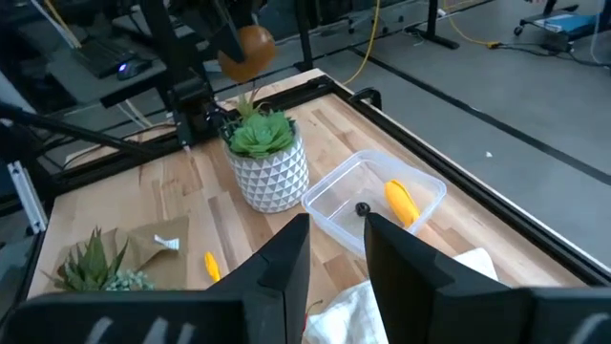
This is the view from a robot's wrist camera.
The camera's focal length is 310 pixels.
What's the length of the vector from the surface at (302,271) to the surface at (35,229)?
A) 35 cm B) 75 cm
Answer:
B
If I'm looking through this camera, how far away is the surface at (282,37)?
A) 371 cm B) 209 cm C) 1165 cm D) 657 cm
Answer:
A
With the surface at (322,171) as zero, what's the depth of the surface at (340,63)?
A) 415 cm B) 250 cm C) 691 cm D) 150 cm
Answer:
B
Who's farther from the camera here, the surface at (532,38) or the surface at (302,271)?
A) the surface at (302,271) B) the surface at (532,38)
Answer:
B
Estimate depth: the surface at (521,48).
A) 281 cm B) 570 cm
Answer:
A
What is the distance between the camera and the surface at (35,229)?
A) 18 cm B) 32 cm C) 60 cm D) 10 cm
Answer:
C
